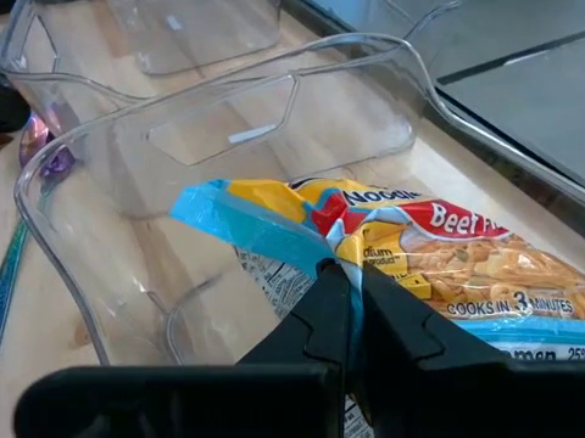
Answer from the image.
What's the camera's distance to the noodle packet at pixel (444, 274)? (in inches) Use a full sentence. In this image, the depth of the noodle packet at pixel (444, 274) is roughly 4.4 inches.
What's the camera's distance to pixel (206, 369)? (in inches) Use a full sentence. In this image, the depth of pixel (206, 369) is roughly 1.5 inches.
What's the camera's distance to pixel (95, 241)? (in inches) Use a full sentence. In this image, the depth of pixel (95, 241) is roughly 10.1 inches.
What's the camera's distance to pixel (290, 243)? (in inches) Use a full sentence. In this image, the depth of pixel (290, 243) is roughly 4.9 inches.
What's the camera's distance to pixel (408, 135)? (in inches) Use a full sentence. In this image, the depth of pixel (408, 135) is roughly 12.0 inches.
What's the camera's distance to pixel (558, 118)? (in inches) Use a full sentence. In this image, the depth of pixel (558, 118) is roughly 67.4 inches.
